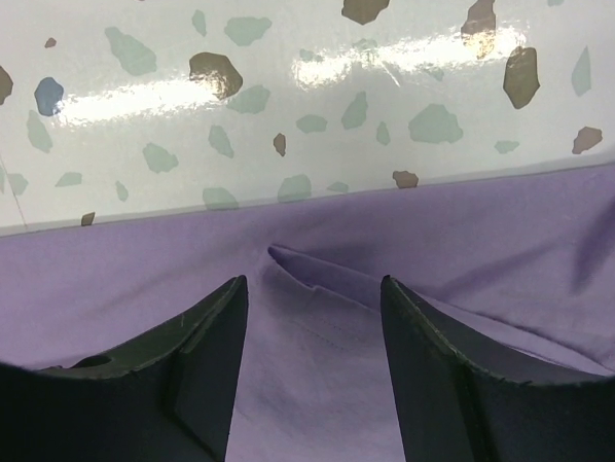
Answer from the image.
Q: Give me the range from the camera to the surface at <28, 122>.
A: 171 millimetres
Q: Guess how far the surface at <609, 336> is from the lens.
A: 160 millimetres
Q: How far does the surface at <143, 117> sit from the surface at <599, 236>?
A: 183 millimetres
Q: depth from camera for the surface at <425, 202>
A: 159 millimetres
